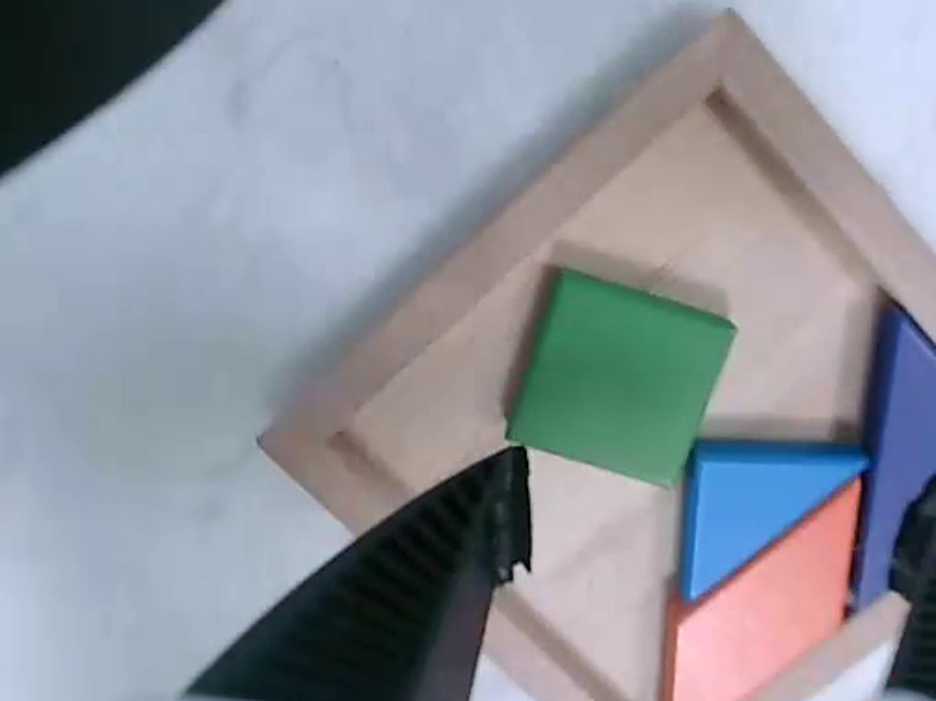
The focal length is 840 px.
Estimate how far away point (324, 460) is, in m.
0.172
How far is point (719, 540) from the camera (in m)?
0.176
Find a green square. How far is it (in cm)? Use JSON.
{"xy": [620, 378], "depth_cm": 16.4}
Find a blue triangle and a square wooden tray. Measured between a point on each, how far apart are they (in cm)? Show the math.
Blue triangle: pixel (752, 501), depth ≈ 17.3 cm
Square wooden tray: pixel (510, 259), depth ≈ 16.5 cm
Offset in the image plane ≈ 6.9 cm
Depth offset = 17.3 - 16.5 = 0.8 cm
Distance = √(offset in the image plane² + depth offset²) = √(6.9² + 0.8²) = 6.9 cm
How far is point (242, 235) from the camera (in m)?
0.166
